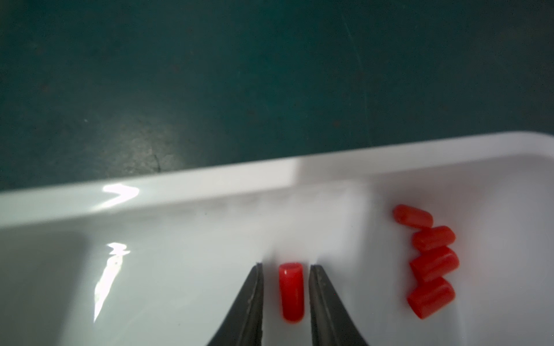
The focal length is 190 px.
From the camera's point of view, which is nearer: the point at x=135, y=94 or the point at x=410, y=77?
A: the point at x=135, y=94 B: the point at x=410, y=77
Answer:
A
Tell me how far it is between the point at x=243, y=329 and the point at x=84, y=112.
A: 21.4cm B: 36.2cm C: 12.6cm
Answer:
C
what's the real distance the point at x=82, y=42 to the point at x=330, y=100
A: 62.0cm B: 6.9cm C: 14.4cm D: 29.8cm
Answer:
C
